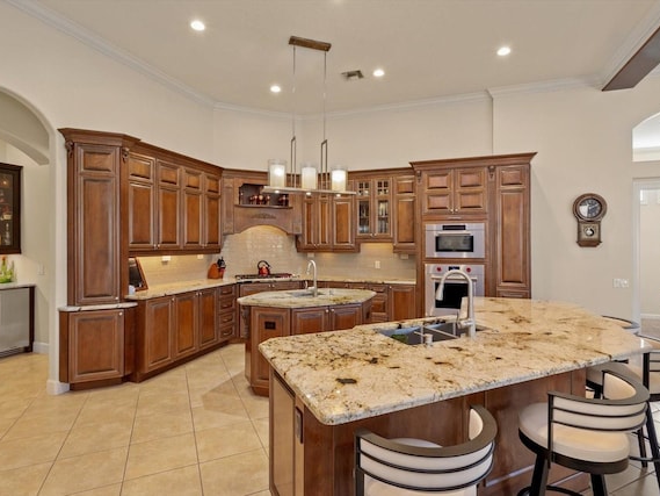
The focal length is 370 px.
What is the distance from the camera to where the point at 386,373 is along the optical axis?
1677 millimetres

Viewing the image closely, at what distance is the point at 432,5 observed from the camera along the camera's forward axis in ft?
11.2

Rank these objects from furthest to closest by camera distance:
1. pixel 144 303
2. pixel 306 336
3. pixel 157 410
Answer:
pixel 144 303 → pixel 157 410 → pixel 306 336

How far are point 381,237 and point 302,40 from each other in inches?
114

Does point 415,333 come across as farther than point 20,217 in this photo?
No

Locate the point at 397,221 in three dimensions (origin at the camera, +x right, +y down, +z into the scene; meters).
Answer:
(1.02, -0.40, 5.63)

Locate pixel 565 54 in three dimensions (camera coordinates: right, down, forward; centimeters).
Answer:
(268, -220, 423)

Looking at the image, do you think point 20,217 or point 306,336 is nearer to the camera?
point 306,336

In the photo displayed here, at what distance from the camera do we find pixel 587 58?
4322mm

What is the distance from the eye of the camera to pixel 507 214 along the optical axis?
4.75 metres

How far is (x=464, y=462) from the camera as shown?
1.30m

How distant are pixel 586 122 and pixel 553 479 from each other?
437 centimetres

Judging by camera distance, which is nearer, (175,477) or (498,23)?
(175,477)

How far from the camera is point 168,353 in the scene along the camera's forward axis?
443 centimetres

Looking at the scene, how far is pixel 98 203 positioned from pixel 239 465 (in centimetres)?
296

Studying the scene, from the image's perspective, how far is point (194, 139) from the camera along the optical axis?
552cm

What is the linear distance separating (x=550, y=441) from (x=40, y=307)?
615 cm

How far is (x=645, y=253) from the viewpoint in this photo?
7.61 metres

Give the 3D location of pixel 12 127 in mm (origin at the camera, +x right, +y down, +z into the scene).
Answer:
(-3396, -1290, 4043)

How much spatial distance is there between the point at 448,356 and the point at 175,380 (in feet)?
11.2

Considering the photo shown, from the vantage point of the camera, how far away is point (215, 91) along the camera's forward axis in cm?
539

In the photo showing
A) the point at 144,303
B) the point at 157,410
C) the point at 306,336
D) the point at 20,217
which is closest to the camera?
the point at 306,336

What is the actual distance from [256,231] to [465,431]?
4.87 meters
